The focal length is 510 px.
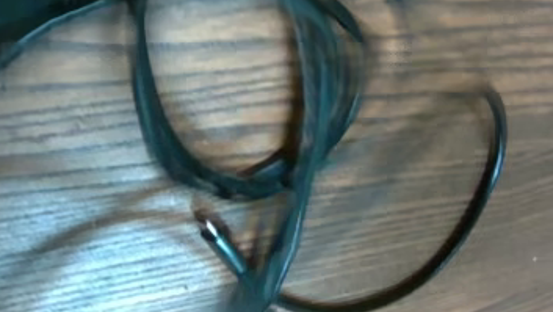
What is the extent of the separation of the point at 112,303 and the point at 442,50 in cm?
16.0

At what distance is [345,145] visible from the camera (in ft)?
0.662

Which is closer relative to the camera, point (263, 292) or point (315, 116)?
point (315, 116)

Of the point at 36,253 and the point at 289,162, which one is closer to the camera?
the point at 36,253

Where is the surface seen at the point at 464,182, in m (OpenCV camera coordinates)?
(0.084, 0.012, 0.235)

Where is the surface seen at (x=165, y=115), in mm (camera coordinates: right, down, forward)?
(-37, -14, 169)

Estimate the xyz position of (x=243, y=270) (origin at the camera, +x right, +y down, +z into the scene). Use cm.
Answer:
(-1.4, 4.7, 20.9)

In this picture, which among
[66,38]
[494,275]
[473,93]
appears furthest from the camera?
[494,275]

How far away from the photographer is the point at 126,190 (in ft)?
0.575

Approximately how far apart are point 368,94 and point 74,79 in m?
0.106

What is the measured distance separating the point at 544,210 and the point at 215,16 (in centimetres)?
19.9

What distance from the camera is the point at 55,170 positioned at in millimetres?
163

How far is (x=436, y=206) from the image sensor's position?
0.235 m

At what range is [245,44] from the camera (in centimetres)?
17.0

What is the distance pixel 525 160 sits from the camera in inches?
9.62

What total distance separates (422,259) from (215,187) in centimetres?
11.6

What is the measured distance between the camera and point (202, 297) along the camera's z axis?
20.8 cm

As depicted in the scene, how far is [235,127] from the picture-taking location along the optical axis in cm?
18.1

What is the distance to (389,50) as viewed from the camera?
0.192 m

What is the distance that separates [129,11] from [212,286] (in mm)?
113

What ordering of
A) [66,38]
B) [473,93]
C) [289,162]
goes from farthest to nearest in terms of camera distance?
[473,93] > [289,162] > [66,38]

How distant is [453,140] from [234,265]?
107 millimetres

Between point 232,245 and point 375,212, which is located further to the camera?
point 375,212
